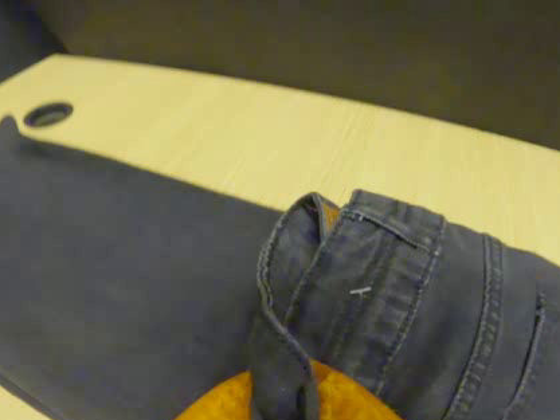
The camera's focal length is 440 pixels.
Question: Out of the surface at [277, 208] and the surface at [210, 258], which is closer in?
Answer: surface at [210, 258]

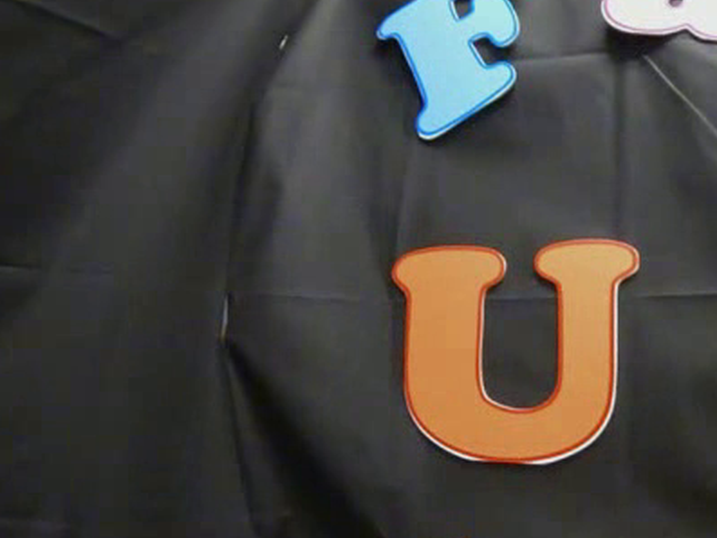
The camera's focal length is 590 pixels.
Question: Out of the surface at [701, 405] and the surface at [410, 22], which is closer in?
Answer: surface at [701, 405]

